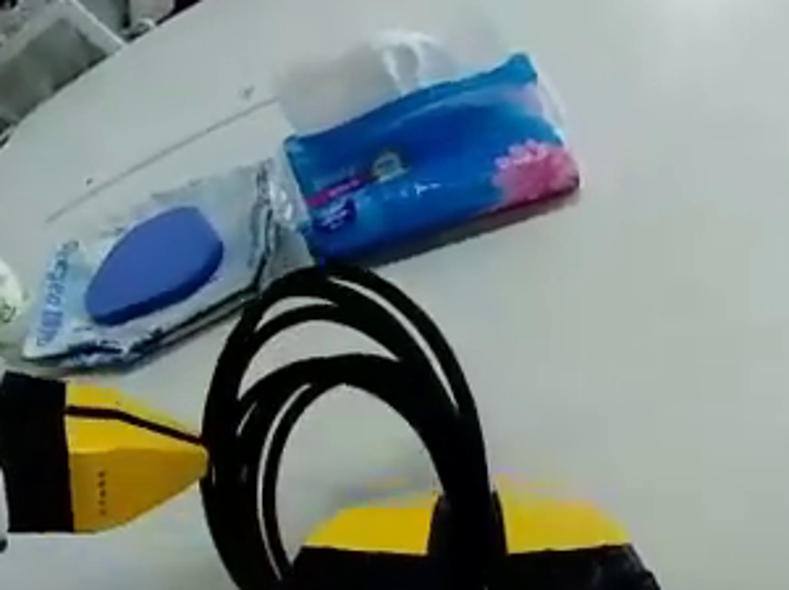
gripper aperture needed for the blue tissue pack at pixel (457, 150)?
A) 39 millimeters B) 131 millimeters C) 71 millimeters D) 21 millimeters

C) 71 millimeters

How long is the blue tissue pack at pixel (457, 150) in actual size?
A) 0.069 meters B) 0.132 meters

B) 0.132 meters

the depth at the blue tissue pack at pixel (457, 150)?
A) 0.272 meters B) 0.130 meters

A) 0.272 meters

